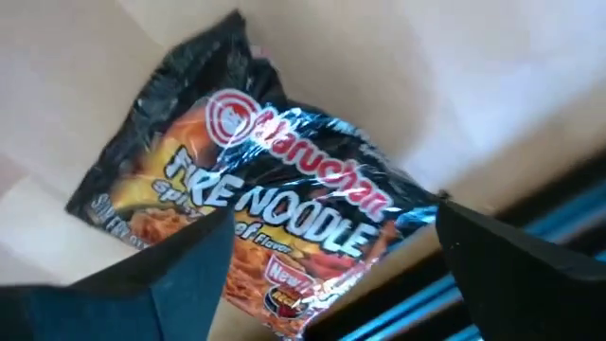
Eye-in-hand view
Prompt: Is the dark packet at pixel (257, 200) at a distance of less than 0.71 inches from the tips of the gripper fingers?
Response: no

